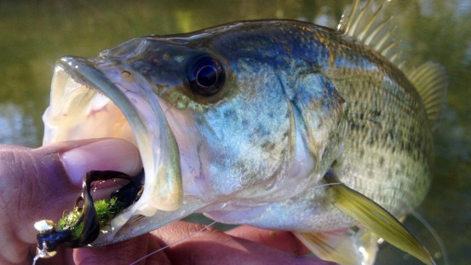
Question: What's the distance from my viewpoint to the fishing lure at (87, 214)?
A) 42.9 centimetres
B) 7.6 centimetres
C) 24.1 centimetres
D) 13.5 centimetres
Answer: C) 24.1 centimetres

